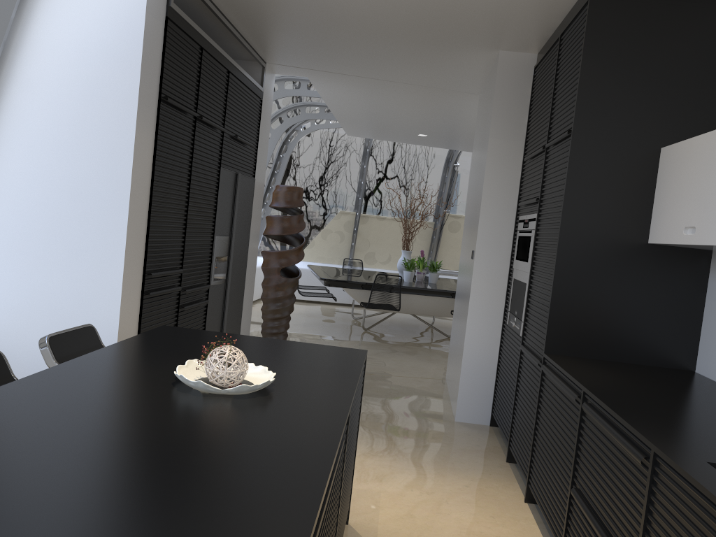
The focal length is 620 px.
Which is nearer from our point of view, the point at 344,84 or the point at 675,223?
the point at 675,223

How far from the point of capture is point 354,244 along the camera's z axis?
37.7 feet

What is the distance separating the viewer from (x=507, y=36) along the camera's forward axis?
14.5ft

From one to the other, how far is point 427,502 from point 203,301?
7.77 feet

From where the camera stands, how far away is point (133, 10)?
3420 mm

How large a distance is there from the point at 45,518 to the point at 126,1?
10.2 feet

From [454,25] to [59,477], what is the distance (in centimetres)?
391

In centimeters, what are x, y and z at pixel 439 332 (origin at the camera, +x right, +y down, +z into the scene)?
(120, 94, 915)

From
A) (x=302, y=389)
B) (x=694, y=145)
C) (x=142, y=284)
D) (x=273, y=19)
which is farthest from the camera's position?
(x=273, y=19)

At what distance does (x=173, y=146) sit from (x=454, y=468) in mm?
2722

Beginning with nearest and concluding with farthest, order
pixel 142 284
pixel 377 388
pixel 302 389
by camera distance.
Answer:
pixel 302 389 < pixel 142 284 < pixel 377 388

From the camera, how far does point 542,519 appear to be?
10.8 feet

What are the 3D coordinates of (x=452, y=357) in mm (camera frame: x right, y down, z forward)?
(895, 848, 5900)

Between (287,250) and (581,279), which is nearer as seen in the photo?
(581,279)

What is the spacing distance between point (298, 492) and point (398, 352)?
626 cm

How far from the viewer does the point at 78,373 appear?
6.66 feet

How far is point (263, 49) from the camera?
542cm

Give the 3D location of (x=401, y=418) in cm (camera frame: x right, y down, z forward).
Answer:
(34, 117, 484)

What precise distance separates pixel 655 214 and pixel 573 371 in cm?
101

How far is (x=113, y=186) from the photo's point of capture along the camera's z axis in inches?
137

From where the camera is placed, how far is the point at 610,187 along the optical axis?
3360mm

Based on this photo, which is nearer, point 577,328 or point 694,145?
point 694,145

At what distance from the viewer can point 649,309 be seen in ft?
11.1
